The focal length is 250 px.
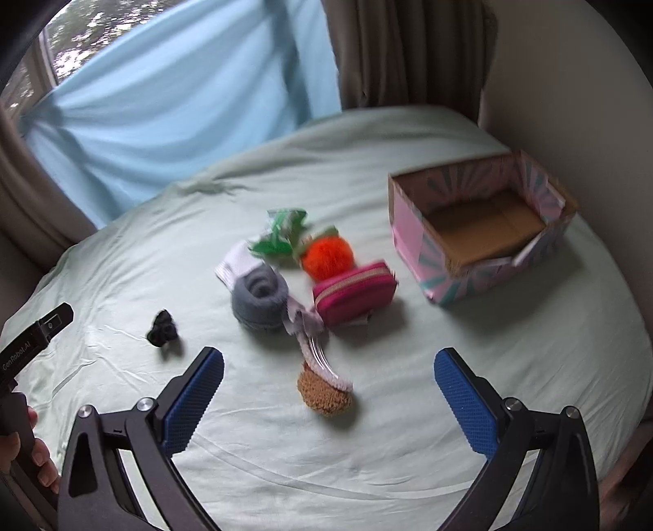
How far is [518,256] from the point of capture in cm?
23.3

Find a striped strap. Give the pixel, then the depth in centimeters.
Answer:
(317, 357), 28.0 centimeters

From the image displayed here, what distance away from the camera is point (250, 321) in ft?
0.957

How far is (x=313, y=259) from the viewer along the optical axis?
1.056 ft

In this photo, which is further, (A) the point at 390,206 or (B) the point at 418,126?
(B) the point at 418,126

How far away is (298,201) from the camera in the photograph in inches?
17.95

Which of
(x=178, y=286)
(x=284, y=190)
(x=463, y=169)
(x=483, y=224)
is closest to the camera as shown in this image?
(x=463, y=169)

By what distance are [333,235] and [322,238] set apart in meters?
0.015

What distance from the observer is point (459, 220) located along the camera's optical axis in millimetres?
364

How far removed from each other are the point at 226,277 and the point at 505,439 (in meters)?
0.400

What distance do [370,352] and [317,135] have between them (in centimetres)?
48.6

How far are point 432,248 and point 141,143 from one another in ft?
3.162

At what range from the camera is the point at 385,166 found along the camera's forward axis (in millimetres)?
471

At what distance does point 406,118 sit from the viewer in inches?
20.78

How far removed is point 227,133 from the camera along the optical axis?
0.730m

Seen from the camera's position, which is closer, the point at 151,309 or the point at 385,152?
the point at 151,309

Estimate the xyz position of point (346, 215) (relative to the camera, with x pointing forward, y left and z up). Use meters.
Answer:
(0.414, -0.032, 0.103)

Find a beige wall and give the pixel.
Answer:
(571, 81)

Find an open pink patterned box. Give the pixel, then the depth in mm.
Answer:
(482, 229), 349 mm

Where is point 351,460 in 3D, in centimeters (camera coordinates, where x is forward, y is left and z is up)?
(22.4, -2.6, -20.2)
